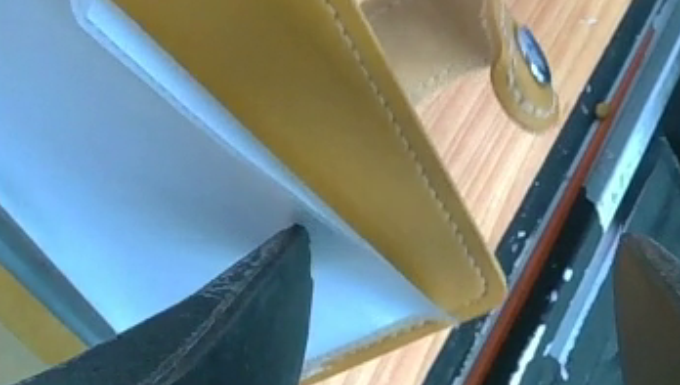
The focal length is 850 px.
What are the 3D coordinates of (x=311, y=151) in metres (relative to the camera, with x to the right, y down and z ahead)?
(-0.004, -0.007, 0.139)

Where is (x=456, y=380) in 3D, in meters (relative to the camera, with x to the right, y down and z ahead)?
(0.036, 0.057, 0.260)

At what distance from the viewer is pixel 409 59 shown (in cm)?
14.1

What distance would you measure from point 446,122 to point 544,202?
0.194 ft

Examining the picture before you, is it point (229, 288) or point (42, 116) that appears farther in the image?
point (42, 116)

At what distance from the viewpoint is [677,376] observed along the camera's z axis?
102 millimetres

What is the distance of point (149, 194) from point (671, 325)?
0.085m

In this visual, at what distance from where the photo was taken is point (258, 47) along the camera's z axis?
130mm

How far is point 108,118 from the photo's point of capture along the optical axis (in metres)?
0.136

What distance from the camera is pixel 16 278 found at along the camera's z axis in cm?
15.5

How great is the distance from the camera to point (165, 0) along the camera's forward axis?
128mm

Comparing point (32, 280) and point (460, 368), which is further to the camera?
point (460, 368)

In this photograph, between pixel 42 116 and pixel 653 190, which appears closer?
pixel 42 116

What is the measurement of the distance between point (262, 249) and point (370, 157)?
0.023m

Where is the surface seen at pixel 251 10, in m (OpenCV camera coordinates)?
(-0.013, -0.027, 0.127)

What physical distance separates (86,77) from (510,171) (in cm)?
15.4

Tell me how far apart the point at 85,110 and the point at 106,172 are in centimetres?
1.2

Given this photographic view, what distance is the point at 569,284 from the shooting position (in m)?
0.283

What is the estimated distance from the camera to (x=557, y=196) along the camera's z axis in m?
0.281

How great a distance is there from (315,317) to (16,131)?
0.059 m

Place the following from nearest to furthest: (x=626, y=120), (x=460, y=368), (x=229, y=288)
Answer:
1. (x=229, y=288)
2. (x=460, y=368)
3. (x=626, y=120)

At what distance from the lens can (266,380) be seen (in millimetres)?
116

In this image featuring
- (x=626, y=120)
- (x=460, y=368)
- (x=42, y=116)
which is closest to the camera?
(x=42, y=116)
